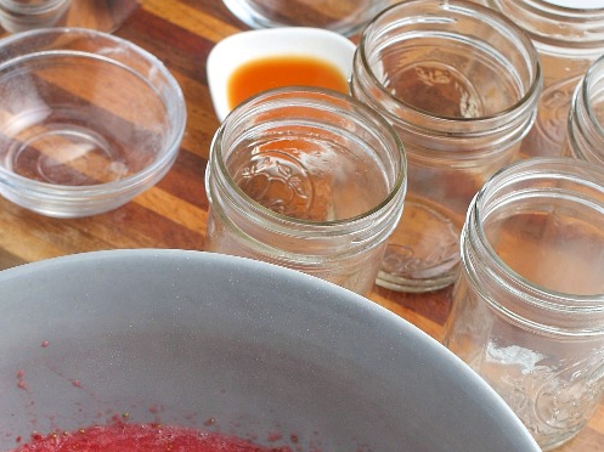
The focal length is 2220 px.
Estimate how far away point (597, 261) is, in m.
0.776
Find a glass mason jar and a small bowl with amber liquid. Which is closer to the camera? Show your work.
Glass mason jar: pixel (445, 118), depth ≈ 77.2 cm
Small bowl with amber liquid: pixel (276, 63), depth ≈ 85.2 cm
Depths: 77.2 < 85.2
Closer: glass mason jar
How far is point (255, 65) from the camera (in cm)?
85.1
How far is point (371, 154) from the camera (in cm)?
76.7
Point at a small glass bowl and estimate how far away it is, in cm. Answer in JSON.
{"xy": [69, 118], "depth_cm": 85.0}
